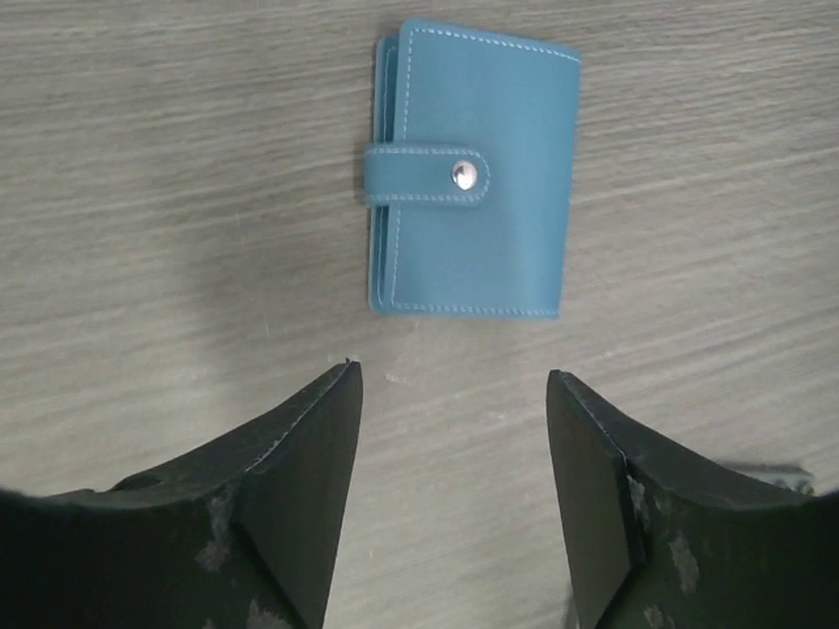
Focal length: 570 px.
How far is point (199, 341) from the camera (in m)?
0.212
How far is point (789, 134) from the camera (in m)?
0.275
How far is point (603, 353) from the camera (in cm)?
26.3
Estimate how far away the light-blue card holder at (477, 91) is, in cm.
22.1
